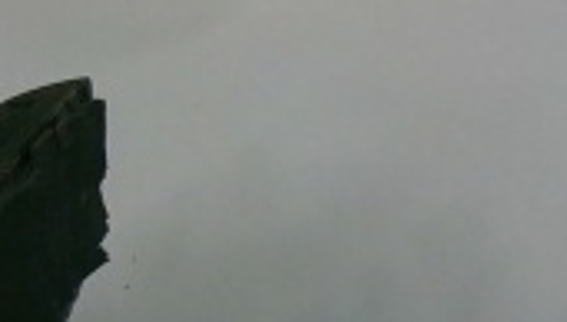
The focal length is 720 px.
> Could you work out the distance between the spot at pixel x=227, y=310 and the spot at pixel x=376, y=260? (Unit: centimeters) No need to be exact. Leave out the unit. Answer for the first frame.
4
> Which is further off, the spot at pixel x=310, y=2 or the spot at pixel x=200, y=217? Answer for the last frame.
spot at pixel x=310, y=2
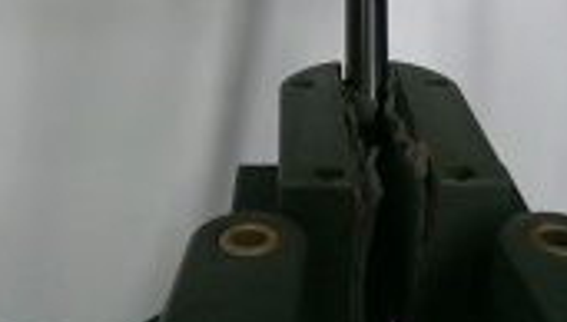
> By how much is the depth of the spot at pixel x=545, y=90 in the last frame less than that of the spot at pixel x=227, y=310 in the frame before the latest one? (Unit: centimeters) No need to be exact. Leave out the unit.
3
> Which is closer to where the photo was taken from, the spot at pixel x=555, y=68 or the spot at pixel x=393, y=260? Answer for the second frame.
spot at pixel x=393, y=260
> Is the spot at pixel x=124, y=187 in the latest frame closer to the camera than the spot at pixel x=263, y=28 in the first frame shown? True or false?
True
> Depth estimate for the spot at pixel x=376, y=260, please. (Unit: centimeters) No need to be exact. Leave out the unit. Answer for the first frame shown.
20
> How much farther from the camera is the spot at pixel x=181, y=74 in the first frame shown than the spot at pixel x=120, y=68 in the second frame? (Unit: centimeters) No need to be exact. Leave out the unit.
7
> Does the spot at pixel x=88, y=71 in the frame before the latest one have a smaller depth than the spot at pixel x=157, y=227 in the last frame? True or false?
False
